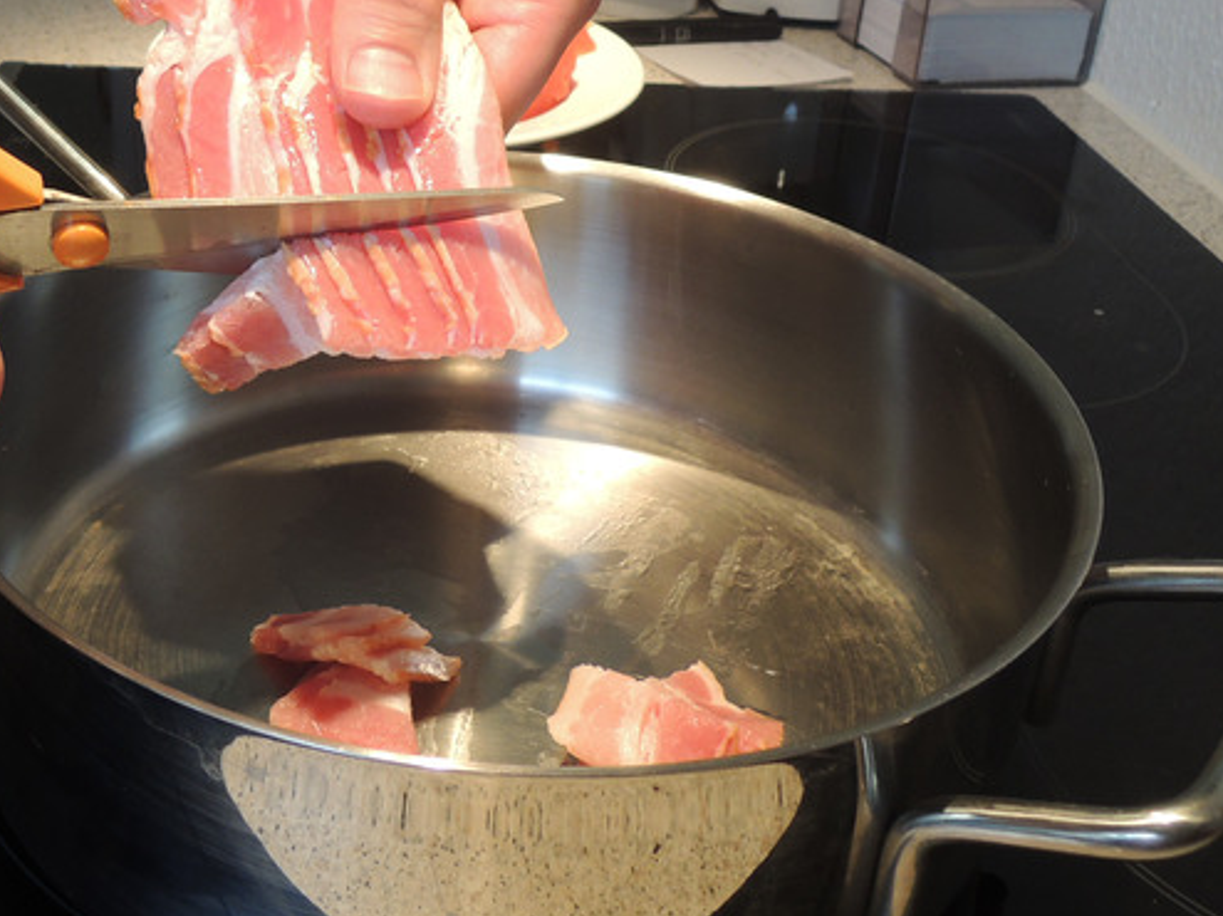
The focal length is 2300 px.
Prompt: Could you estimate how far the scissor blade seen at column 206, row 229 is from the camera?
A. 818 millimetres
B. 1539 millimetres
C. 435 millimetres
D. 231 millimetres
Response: C

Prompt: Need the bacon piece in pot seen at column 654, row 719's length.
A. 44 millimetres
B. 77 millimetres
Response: A

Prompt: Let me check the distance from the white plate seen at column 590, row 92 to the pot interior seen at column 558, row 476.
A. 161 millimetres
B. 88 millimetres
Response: A

